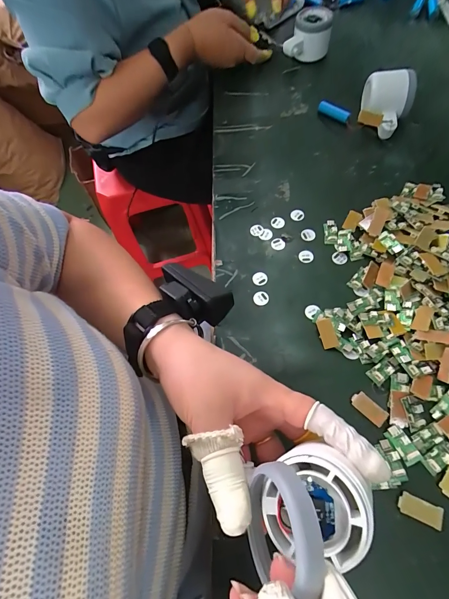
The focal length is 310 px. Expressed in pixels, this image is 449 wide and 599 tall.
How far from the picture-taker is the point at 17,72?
1.241 metres

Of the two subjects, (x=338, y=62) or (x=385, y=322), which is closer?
(x=385, y=322)

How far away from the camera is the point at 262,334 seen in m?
0.331

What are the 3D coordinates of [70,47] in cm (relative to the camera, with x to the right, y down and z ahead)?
(-22.9, -37.4, 45.7)

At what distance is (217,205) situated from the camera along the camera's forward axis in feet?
1.370

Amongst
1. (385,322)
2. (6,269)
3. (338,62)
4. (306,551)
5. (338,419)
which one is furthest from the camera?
(338,62)

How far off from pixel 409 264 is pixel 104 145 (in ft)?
2.229

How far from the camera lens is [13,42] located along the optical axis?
1190 mm

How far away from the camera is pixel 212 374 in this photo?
20.9 centimetres

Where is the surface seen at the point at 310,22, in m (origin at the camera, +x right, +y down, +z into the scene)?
(0.159, -0.508, 0.566)

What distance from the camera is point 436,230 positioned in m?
0.355

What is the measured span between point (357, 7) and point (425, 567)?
0.982m

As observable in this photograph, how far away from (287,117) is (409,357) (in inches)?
16.78

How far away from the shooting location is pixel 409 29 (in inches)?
24.79

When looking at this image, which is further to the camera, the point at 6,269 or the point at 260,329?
the point at 260,329

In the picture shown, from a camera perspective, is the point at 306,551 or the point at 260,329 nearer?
the point at 306,551

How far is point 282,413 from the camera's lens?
0.663 ft

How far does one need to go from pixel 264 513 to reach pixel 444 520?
7.04 inches

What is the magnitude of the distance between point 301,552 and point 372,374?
195 millimetres

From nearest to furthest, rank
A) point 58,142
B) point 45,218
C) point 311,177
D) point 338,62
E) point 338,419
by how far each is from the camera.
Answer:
point 338,419 → point 45,218 → point 311,177 → point 338,62 → point 58,142

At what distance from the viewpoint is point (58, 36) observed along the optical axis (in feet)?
1.445

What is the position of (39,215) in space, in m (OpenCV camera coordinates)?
(-0.166, -0.075, 0.277)

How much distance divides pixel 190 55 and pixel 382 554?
0.794 metres
